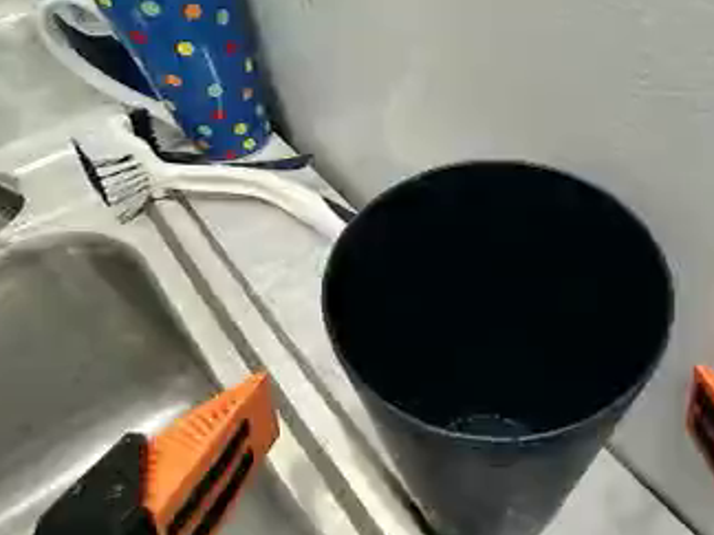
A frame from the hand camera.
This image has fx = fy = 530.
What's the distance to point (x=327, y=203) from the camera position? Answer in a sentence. I'd say 14.4 inches.
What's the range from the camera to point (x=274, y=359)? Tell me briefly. Approximately 12.8 inches.
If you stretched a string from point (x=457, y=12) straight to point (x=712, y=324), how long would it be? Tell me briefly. Close to 5.6 inches.
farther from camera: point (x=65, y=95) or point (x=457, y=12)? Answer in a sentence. Point (x=65, y=95) is the farther one.
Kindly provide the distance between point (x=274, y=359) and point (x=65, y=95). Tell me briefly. Just about 13.0 inches.
